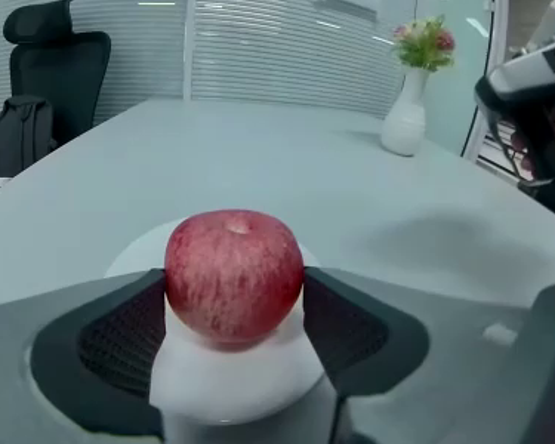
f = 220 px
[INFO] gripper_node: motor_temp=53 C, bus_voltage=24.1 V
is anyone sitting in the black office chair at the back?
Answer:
No, it's empty.
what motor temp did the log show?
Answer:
53 C
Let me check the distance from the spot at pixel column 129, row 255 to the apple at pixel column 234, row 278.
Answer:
110 mm
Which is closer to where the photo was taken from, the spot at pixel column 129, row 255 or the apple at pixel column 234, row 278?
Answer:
the apple
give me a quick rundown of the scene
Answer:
A gripper with dark ridged fingers is around a red apple, above a white table with something white and rounded under it. Further back there's a white vase of flowers on the table, and a black office chair with a dark bag beside it. Behind them are glass panels with blinds, and part of some black and white equipment shows at the right.
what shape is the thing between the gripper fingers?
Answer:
It's roughly round, with a small dip at the top.
